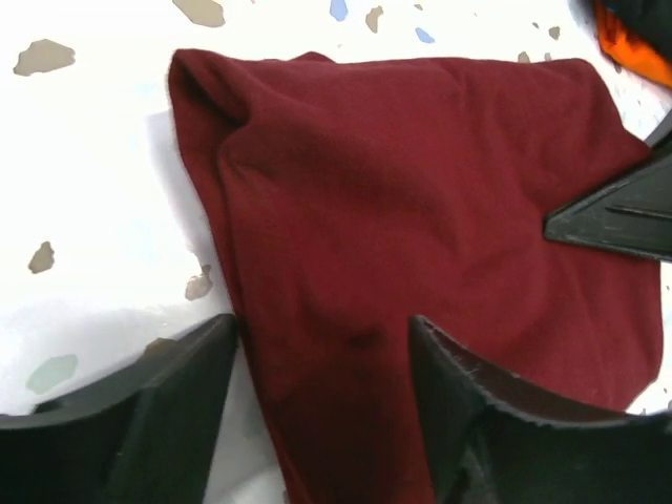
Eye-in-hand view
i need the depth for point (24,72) 13.1 cm from the camera.
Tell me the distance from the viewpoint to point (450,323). It's about 18.5 cm away.
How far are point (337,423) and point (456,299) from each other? I'd say 7.7 cm.
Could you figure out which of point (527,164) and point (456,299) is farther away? Point (527,164) is the farther one.
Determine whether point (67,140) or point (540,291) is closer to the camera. Point (67,140) is nearer.
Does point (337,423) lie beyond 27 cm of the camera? no
